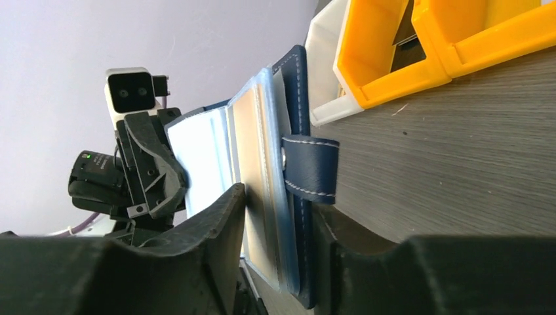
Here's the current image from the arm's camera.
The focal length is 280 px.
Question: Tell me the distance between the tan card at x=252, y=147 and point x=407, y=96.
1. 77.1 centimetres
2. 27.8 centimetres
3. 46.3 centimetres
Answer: 2.

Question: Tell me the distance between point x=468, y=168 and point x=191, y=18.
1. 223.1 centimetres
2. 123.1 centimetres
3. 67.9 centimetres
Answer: 3.

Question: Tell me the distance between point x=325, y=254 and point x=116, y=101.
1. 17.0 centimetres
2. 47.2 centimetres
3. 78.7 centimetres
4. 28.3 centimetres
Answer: 4.

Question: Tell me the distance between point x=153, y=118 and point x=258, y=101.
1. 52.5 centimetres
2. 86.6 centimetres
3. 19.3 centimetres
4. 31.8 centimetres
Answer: 3.

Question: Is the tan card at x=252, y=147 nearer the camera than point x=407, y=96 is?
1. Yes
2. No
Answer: 1.

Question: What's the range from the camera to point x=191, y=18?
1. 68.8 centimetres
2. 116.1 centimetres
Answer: 1.

